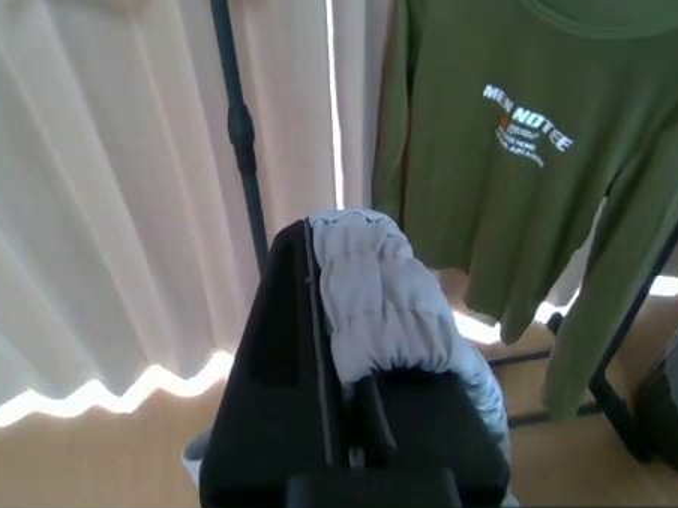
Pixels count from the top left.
- Ranking the point at (650, 397) and the point at (72, 277) by distance from the camera, which comes out farther?
- The point at (650, 397) is further away.
- What depth does the camera see the point at (122, 267) at? Give it in millimeters.
- 976 millimeters.
- Depth to the point at (666, 201), please. Give it in millimeters.
- The point at (666, 201) sits about 599 millimeters away.
